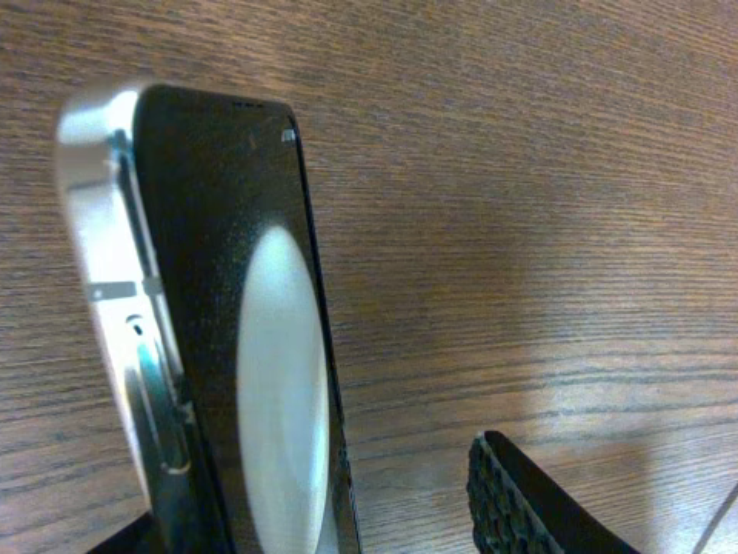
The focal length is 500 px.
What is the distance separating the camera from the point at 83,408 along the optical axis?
4.36 inches

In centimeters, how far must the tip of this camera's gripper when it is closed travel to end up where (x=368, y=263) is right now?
5.2

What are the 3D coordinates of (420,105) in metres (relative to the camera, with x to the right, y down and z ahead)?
(0.013, -0.045, 0.130)

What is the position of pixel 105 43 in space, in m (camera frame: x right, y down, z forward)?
(-0.053, -0.047, 0.101)

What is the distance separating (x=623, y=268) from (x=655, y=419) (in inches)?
2.57

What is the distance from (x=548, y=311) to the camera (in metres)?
0.158

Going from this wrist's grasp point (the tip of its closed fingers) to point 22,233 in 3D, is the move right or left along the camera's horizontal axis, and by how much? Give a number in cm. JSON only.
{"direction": "left", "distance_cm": 7.1}

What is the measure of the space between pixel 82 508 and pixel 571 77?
17.1 centimetres

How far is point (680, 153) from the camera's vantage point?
170mm

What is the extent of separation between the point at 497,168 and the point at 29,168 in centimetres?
11.2

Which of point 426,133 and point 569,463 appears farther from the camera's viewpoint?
point 569,463

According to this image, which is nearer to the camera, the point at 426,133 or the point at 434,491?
the point at 426,133

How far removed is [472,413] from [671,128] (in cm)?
11.7

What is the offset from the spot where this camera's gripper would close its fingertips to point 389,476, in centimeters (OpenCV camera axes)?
(0.4, 2.4, 5.0)

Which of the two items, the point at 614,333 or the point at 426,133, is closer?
the point at 426,133

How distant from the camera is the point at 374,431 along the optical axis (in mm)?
140

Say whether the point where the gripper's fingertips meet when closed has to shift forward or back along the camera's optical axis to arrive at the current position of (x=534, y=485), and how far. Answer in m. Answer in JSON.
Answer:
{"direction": "back", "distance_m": 0.025}

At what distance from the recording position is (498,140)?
141 millimetres

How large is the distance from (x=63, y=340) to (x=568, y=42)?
0.502 ft

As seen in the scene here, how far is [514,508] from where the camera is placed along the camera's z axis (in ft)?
0.235

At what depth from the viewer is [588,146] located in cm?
15.4

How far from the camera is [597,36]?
148 mm

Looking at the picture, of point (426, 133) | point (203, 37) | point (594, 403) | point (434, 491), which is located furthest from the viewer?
point (594, 403)

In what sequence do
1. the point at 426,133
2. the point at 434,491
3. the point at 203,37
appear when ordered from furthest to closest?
the point at 434,491 > the point at 426,133 > the point at 203,37

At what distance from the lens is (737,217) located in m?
0.188

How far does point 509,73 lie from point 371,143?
4.7cm

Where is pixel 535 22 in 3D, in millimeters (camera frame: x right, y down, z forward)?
(47, -72, 139)
